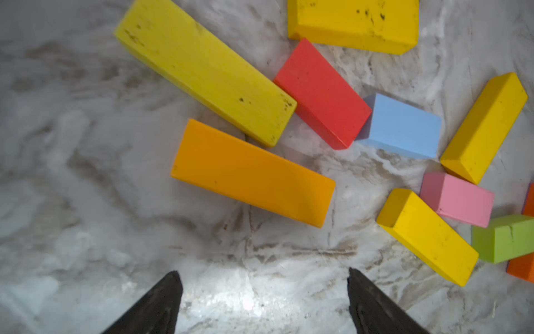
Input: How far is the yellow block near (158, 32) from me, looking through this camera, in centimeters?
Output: 9.1
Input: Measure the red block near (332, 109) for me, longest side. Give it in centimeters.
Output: 6.1
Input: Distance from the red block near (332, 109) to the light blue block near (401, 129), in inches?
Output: 2.2
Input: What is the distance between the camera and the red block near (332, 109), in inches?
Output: 4.6
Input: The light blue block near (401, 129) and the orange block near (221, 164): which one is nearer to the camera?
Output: orange block
